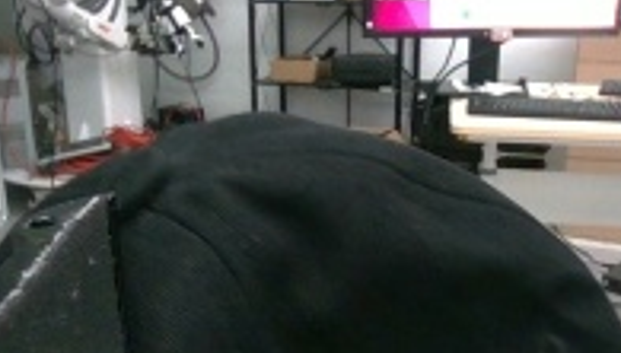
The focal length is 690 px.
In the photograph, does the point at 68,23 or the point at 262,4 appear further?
the point at 262,4

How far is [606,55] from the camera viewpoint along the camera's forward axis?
231.9cm

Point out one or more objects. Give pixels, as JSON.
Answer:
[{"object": "cap", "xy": [355, 300]}]

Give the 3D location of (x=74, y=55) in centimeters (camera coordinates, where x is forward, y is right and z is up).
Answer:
(290.5, -97.3, 49.9)

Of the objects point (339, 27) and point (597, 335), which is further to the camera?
point (339, 27)

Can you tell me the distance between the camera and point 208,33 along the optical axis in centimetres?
335.9

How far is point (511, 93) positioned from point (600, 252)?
1.04 meters

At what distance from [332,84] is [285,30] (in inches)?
17.94

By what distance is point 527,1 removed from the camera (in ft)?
5.42

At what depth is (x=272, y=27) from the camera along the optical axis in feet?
11.02

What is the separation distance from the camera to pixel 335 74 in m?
3.06

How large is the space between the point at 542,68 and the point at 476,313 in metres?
2.67

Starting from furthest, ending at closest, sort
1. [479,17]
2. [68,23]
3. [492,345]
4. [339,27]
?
[339,27]
[68,23]
[479,17]
[492,345]

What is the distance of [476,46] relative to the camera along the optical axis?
1.79 meters

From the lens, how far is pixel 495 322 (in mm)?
147

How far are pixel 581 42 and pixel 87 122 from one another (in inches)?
77.93

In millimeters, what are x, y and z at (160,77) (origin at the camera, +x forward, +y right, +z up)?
(3502, -746, 491)

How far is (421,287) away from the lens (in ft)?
0.48
